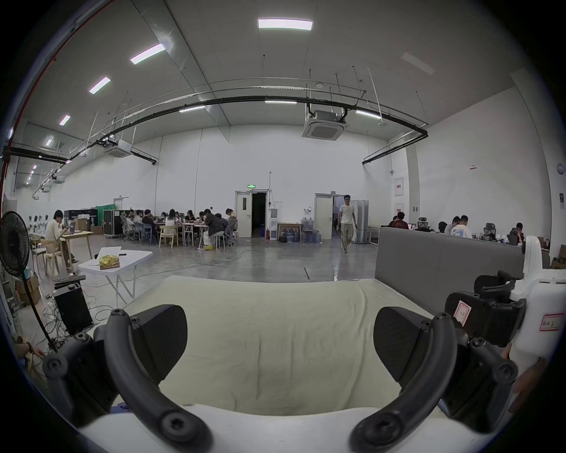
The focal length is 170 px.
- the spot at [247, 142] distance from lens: 275.5 in.
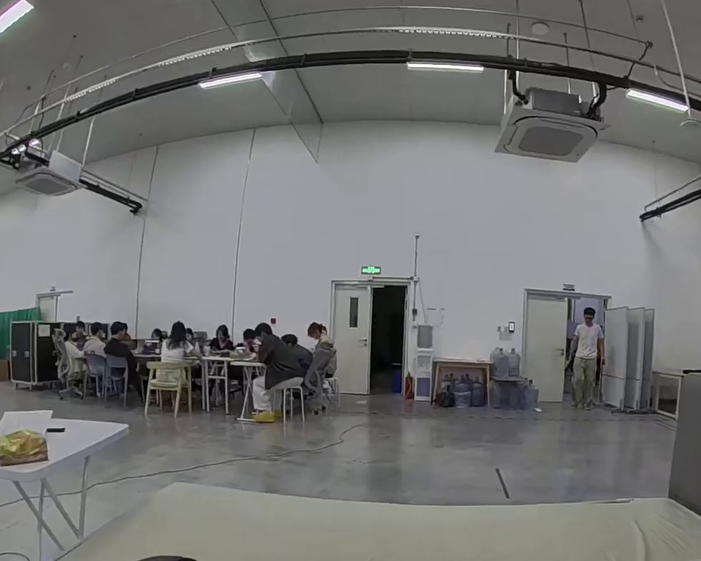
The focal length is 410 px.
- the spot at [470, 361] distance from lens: 263.5 in.
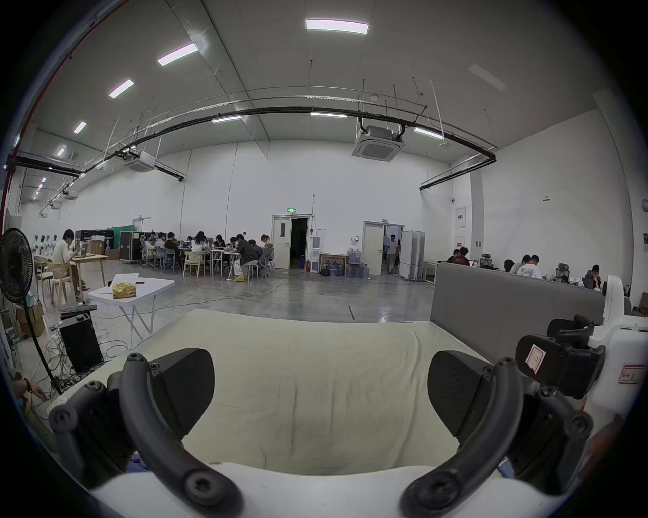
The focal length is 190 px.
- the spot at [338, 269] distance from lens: 268.3 in.
